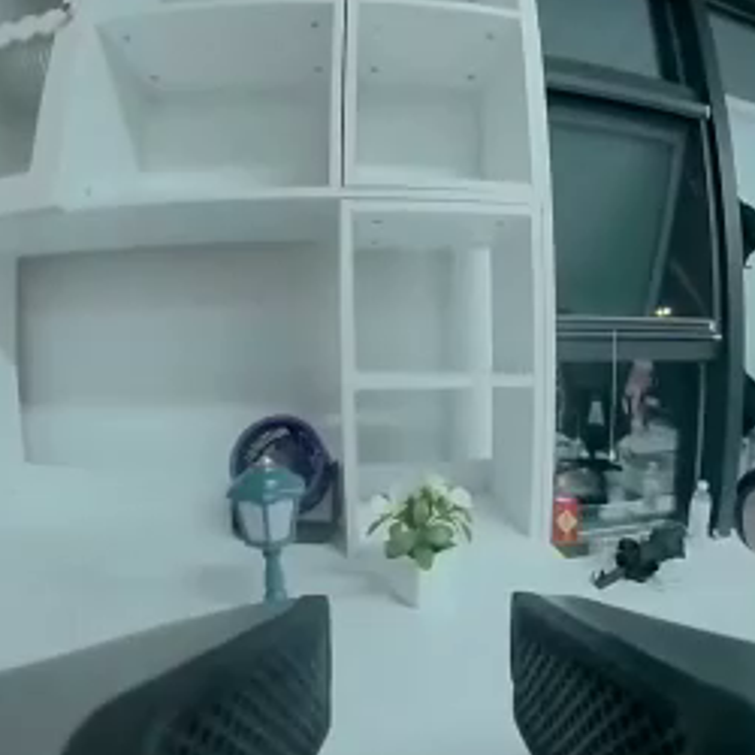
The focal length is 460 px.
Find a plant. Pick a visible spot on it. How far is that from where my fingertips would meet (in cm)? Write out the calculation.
Where the fingertips would meet: pixel (442, 580), depth ≈ 11.0 cm
Plant: pixel (430, 517), depth ≈ 49.1 cm
Ahead = object depth - fingertip depth = 49.1 - 11.0 = 38.1 cm
Right of the fingertips ≈ 1.3 cm
Down from the fingertips ≈ 11.0 cm
Distance = sqrt(ahead^2 + right^2 + down^2) = sqrt(38.1^2 + 1.3^2 + 11.0^2) = 39.7 cm
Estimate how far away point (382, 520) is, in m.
0.51
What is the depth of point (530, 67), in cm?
61.6
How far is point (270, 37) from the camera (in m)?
0.65
